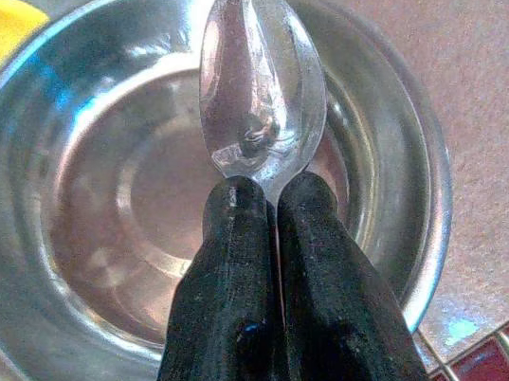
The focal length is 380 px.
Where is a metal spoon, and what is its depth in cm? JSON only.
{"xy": [263, 83], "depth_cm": 11.5}
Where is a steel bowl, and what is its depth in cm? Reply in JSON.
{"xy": [81, 175], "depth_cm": 15.2}
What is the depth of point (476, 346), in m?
0.122
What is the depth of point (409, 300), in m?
0.109
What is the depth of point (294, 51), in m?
0.114
